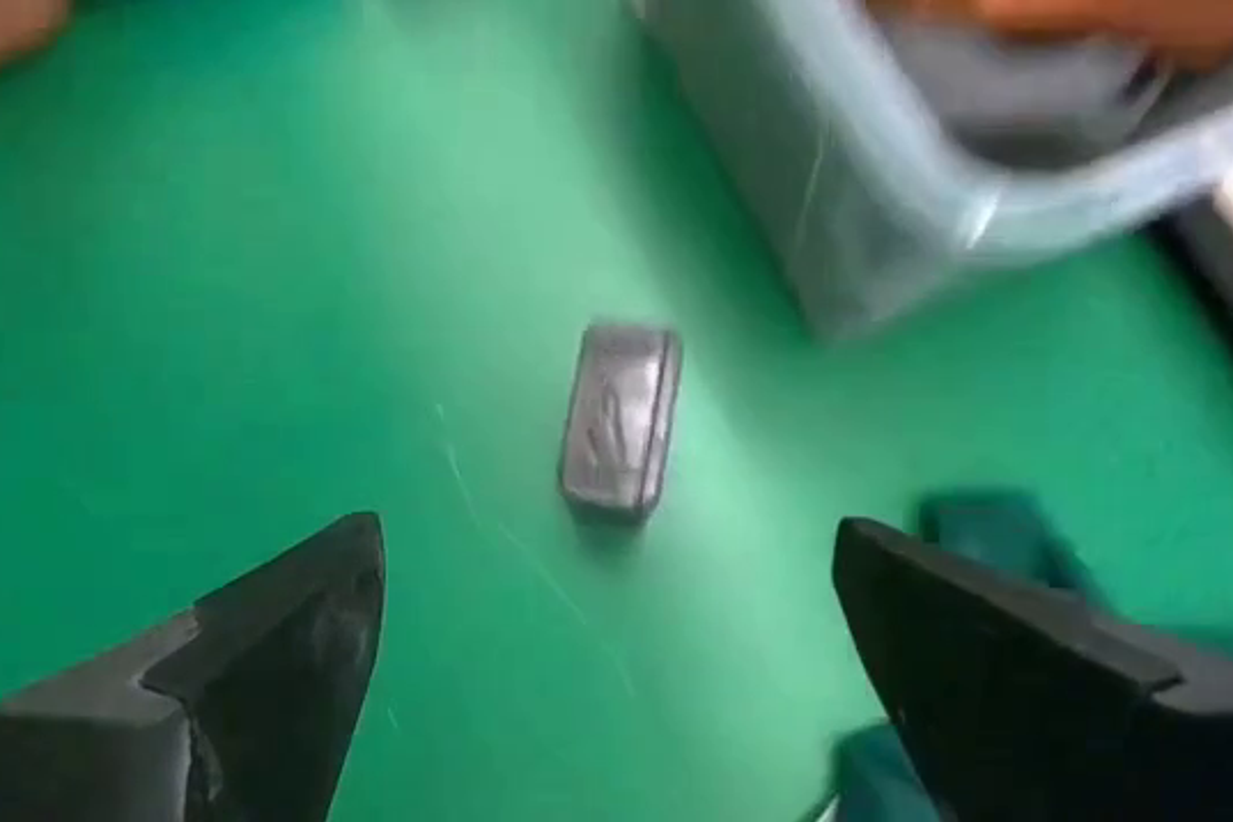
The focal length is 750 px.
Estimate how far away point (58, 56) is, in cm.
38.2
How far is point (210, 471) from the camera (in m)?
0.32
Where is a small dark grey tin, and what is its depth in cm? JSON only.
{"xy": [621, 414], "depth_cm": 22.5}
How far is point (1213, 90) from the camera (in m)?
0.20
